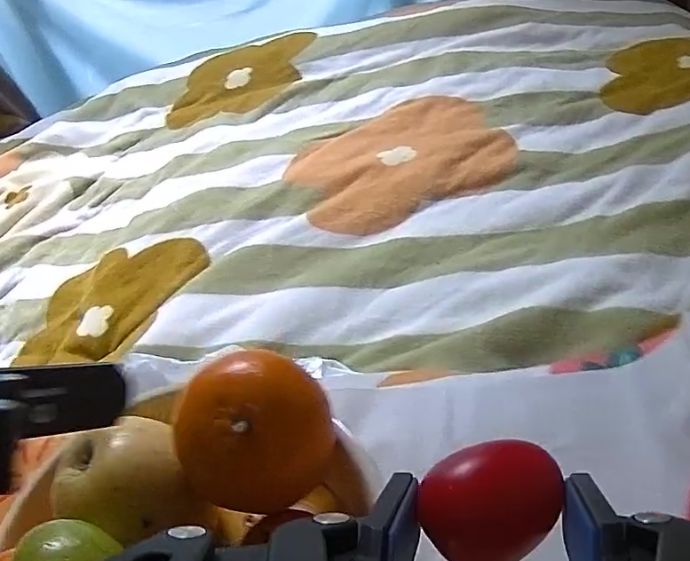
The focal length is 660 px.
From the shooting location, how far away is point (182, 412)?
238 millimetres

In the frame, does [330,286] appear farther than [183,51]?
No

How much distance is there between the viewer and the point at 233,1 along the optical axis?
147.2 cm

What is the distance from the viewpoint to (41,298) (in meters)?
0.858

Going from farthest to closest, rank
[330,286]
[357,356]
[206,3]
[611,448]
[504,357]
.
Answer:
1. [206,3]
2. [330,286]
3. [357,356]
4. [504,357]
5. [611,448]

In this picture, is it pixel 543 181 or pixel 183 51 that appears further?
pixel 183 51

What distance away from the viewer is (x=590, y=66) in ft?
2.817

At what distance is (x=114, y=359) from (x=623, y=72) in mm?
737

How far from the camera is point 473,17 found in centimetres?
103.4

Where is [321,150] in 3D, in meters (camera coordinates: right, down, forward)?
(-0.034, -0.171, 0.867)

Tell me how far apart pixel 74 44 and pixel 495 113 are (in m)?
1.240

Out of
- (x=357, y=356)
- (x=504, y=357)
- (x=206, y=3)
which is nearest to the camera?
(x=504, y=357)

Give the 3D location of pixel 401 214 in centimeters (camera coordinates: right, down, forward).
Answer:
(6.1, -7.3, 72.4)

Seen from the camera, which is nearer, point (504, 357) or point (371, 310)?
point (504, 357)

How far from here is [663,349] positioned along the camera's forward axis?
25.7 cm

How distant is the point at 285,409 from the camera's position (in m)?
0.228

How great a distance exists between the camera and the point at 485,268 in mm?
619

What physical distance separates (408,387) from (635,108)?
0.599m

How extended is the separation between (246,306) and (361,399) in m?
0.377

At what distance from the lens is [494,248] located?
0.638 m

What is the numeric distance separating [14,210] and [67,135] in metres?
0.223

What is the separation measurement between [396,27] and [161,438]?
3.190ft

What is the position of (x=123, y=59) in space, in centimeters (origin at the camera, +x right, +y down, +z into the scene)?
(-58.6, -56.6, 157.6)
